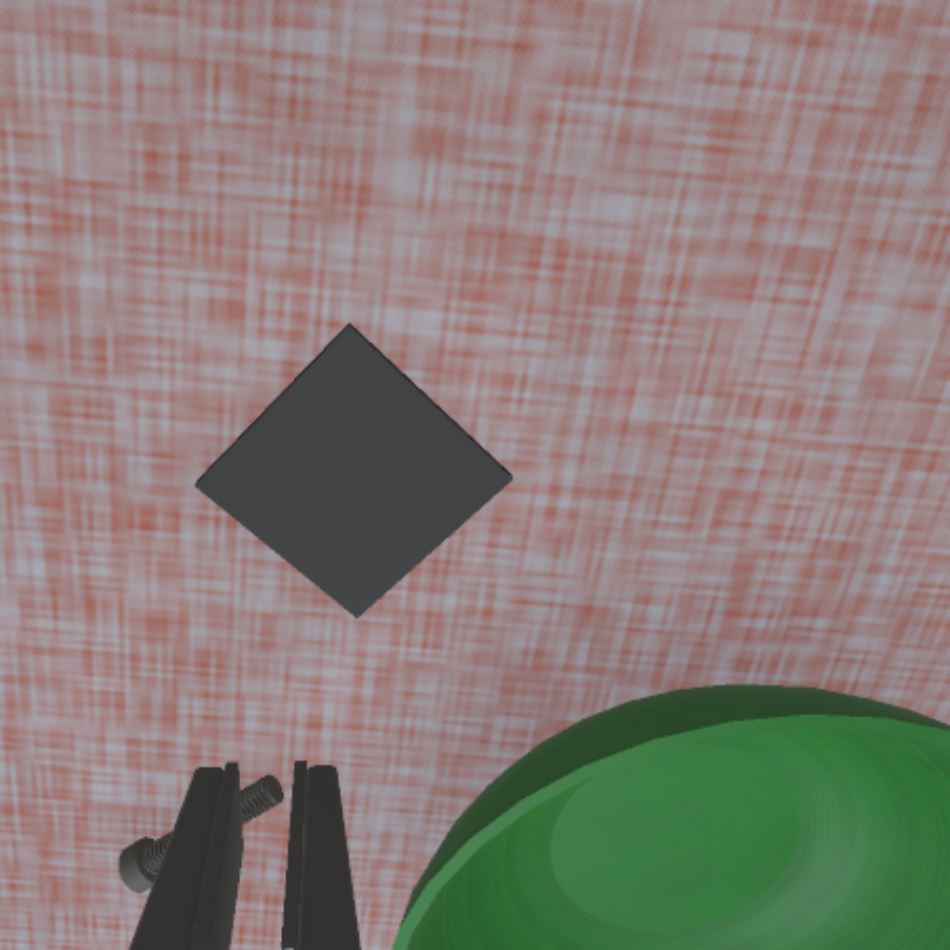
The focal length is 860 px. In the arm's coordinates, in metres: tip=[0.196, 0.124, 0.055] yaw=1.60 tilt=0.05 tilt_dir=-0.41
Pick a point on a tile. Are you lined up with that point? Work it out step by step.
Tile: pixel (354, 473)
Where the gripper would land: (306, 505)
Gap right in the picture: about 0.011 m
Gap up in the picture: about 0.008 m
Picture right, in the arm's axes = (cos(yaw), sin(yaw)) = (cos(1.60), sin(1.60)) = (-0.029, 1.000)
Picture up, in the arm's axes = (-sin(yaw), cos(yaw)) = (-1.000, -0.029)
Move = gap right * picture right + gap up * picture up = 0.011 * (-0.029, 1.000) + 0.008 * (-1.000, -0.029) = (-0.008, 0.011) m
Goal = tip + move = (0.196, 0.124) + (-0.008, 0.011) = (0.188, 0.135) m
Distance to move = sqrt((-0.008)^2 + 0.011^2) = 0.014 m
Lined up (within 0.02 m)? 0.014 < 0.02, so yes
